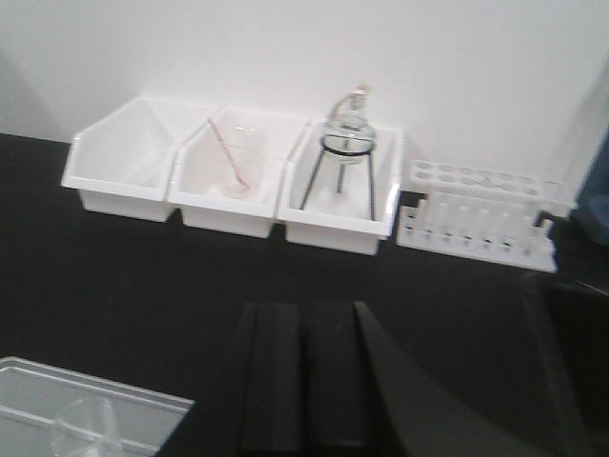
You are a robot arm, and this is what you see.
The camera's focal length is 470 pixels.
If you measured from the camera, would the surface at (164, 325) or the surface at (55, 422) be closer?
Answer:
The surface at (55, 422)
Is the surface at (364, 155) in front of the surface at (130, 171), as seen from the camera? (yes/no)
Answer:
Yes
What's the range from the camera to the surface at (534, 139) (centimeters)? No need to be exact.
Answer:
75 centimetres
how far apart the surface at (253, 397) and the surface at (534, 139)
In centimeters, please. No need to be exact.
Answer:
78 centimetres
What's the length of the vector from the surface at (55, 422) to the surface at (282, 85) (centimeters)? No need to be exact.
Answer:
56 centimetres
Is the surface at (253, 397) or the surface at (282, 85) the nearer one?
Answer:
The surface at (253, 397)
